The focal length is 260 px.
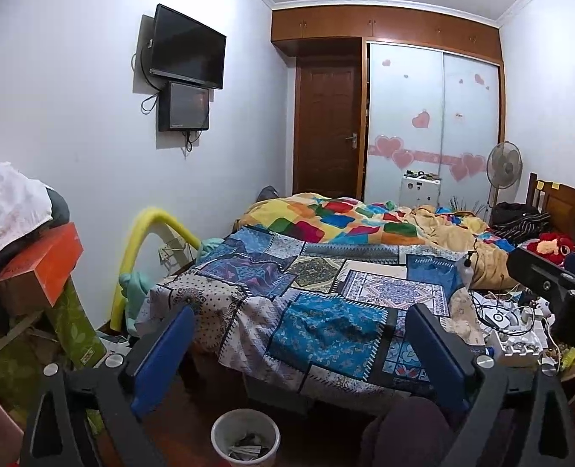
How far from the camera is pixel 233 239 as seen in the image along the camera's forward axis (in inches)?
42.35

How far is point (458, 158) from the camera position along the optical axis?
7.203ft

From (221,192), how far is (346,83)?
7.011 feet

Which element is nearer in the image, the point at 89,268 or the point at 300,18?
the point at 89,268

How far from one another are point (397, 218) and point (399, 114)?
1443 mm

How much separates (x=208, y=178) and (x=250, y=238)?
0.912 meters

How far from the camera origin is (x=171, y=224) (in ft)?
4.679

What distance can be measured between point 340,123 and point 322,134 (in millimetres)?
263

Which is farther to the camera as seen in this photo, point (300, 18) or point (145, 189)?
point (300, 18)

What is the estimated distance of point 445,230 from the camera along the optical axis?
43.59 inches

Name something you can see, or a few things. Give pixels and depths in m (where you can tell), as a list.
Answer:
- patchwork cover (321, 299): 0.694 m
- white trash bin (245, 439): 0.643 m
- orange box (39, 269)

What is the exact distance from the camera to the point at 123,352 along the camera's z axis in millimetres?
804

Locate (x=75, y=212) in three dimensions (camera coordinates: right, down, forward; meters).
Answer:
(-0.918, -0.088, 0.856)

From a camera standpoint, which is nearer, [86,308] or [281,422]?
[281,422]

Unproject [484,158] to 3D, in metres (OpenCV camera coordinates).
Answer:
(2.053, -0.786, 2.090)

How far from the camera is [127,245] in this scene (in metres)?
1.179

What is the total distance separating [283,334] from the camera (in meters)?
0.613

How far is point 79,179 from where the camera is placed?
2.792ft
